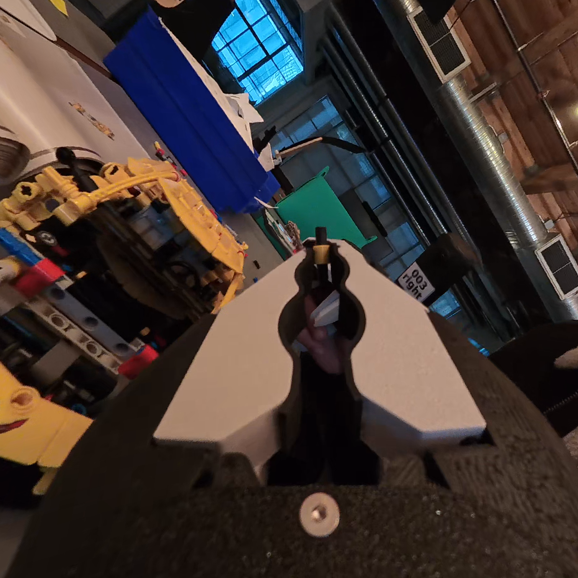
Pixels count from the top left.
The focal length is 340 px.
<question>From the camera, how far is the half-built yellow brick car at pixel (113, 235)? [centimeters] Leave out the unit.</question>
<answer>16.3</answer>
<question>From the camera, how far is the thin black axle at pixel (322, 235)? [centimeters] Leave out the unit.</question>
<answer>14.5</answer>
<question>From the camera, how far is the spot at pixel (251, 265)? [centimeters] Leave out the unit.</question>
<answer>52.9</answer>
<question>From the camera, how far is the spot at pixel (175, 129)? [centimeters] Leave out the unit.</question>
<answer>52.4</answer>
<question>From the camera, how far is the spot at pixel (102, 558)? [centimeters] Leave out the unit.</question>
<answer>5.0</answer>
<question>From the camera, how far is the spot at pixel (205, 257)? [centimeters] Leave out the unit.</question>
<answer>23.6</answer>
